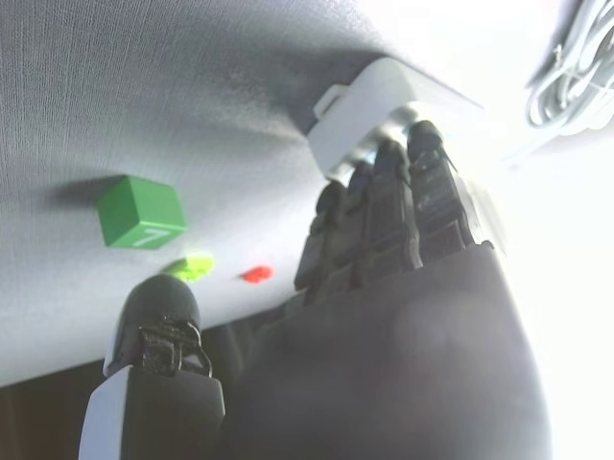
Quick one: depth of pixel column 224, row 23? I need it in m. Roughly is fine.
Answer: Somewhere near 0.11 m.
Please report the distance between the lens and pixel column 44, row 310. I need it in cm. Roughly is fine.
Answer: Roughly 28 cm.
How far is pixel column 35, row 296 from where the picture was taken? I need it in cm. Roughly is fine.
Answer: It's about 24 cm away.
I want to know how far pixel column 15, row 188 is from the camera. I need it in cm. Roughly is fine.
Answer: About 14 cm from the camera.
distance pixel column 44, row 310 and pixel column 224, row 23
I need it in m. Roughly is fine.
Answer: Looks like 0.31 m.
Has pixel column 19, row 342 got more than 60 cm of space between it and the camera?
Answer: no
